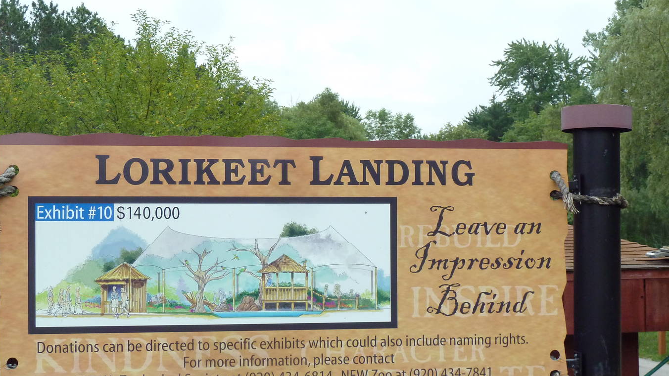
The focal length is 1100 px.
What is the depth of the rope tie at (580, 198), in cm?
271.0
